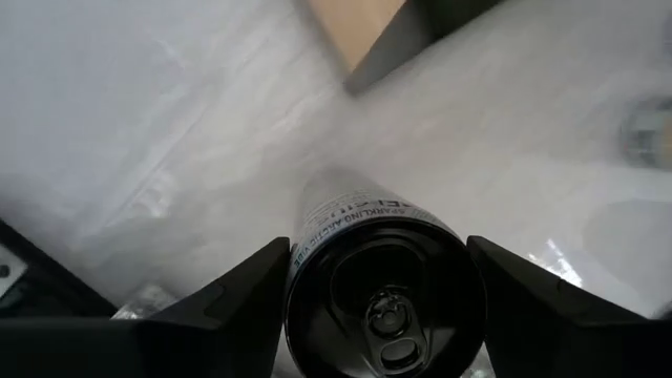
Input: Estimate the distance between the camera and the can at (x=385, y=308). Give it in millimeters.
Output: 83 mm
